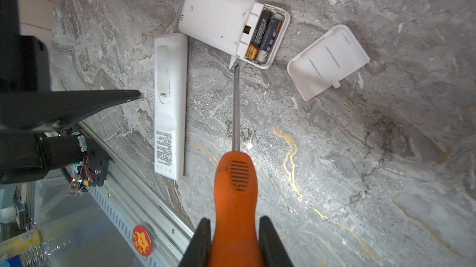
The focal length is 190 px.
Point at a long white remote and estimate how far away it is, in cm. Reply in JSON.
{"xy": [170, 107], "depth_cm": 24.5}
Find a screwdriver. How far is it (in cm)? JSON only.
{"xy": [235, 185], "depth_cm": 8.9}
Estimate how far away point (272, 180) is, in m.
0.20
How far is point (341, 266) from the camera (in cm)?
17.2
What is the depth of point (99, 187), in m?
0.40
